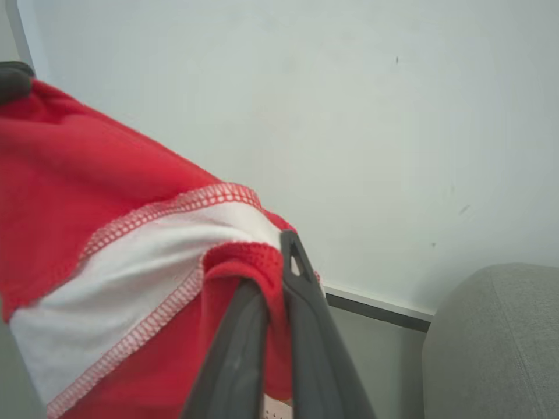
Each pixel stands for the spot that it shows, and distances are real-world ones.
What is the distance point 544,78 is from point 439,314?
407mm

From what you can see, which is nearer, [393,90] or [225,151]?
[393,90]

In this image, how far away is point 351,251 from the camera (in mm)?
641

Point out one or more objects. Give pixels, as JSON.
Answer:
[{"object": "clothing", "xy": [91, 191]}]

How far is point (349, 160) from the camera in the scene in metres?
0.565

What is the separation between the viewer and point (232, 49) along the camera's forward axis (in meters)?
0.573

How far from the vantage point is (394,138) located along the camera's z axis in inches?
20.36

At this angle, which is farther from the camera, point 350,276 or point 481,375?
point 350,276

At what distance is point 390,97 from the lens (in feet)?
1.626

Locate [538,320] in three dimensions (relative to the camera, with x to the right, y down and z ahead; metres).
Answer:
(0.307, 0.131, 0.300)

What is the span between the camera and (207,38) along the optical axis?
583 mm

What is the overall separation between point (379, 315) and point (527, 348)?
1.325ft

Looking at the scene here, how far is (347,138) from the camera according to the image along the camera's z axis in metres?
0.551

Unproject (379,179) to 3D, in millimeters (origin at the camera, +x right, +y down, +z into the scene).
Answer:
(199, -59, 556)

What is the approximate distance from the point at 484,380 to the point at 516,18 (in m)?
0.493

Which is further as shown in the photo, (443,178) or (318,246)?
(318,246)

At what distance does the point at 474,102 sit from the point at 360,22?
0.227 m

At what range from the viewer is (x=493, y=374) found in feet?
0.943
